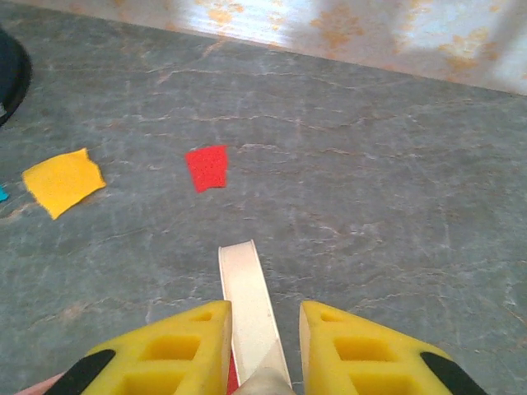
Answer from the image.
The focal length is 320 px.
Operator: Would nudging the camera leftward bring the yellow scrap at [63, 181] closer to the middle of the view?
Robot: Yes
Operator: To list the yellow scrap at [63, 181] after the red scrap at [206, 167] when naming things across the image from one edge to the other, which edge, left or right, do you begin at?
Robot: Right
